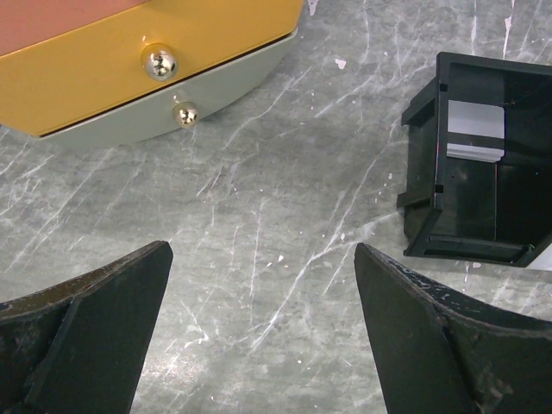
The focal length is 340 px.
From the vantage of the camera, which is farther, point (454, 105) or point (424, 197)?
point (454, 105)

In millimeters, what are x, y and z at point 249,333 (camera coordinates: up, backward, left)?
(-122, -331, 25)

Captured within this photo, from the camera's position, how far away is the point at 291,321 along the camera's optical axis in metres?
0.33

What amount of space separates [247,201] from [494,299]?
27.6cm

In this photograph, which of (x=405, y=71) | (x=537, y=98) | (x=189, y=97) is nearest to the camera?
(x=189, y=97)

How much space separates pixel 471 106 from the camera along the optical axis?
0.36 m

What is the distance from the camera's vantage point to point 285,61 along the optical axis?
36.8 cm

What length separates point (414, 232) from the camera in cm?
31.8

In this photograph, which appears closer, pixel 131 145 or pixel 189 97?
pixel 189 97

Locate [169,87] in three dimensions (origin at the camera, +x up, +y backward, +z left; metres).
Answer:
(0.093, -0.258, 0.081)

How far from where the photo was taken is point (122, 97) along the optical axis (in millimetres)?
243

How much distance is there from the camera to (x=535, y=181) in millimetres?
316

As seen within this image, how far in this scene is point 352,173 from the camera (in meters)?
0.36

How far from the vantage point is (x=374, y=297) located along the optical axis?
0.14 meters

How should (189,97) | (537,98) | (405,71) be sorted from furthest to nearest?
1. (405,71)
2. (537,98)
3. (189,97)

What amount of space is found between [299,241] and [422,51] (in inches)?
10.08

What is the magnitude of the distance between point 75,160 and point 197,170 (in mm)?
124

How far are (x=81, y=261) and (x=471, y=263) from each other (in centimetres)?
39.7

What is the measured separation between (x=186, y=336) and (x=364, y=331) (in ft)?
0.58

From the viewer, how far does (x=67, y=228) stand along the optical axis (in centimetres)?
33.4

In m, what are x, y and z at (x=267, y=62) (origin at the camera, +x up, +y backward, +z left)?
(0.126, -0.288, 0.006)

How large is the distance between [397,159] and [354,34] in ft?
0.49
